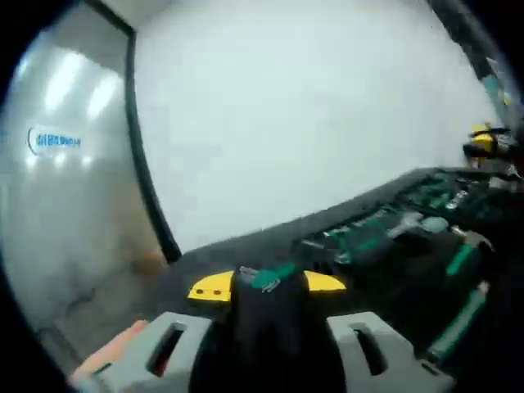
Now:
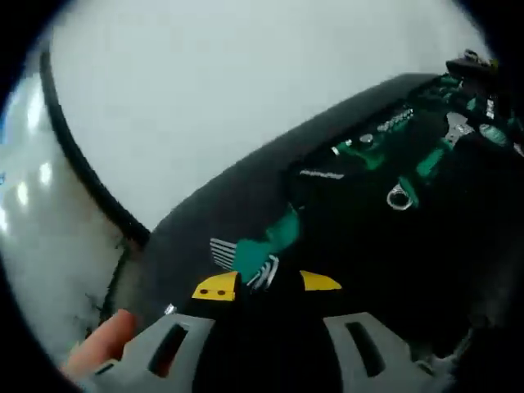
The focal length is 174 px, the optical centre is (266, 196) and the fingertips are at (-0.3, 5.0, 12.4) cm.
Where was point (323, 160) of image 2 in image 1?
[317, 237]
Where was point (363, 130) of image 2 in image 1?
[347, 223]
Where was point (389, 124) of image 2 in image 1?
[363, 221]
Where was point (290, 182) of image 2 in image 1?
[295, 249]
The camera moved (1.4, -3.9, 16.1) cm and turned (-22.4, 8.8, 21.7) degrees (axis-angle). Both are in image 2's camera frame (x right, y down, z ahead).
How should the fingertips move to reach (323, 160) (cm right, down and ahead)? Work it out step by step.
In image 1: (317, 237)
Lens distortion: too large to triangulate
Estimated depth ≈ 18.3 cm
Right of the camera ≈ 6.4 cm
Down from the camera ≈ -4.0 cm
Offset = (right, down, depth) - fingertips = (6.4, -4.0, 18.3) - (-0.3, 5.0, 12.4) = (6.7, -9.0, 5.9) cm
Between the fingers? no
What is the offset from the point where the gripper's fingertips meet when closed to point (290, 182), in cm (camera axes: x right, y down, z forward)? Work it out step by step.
In image 1: (295, 249)
Lens distortion: too large to triangulate
Estimated depth ≈ 18.7 cm
Right of the camera = (x - centre x) * depth / focal length = (290 - 266) * 18.7 / 174 = 2.6 cm
Down from the camera = (y - centre y) * depth / focal length = (182 - 196) * 18.7 / 174 = -1.5 cm
Offset = (right, down, depth) - fingertips = (2.6, -1.5, 18.7) - (-0.3, 5.0, 12.4) = (2.9, -6.5, 6.3) cm
Between the fingers? no
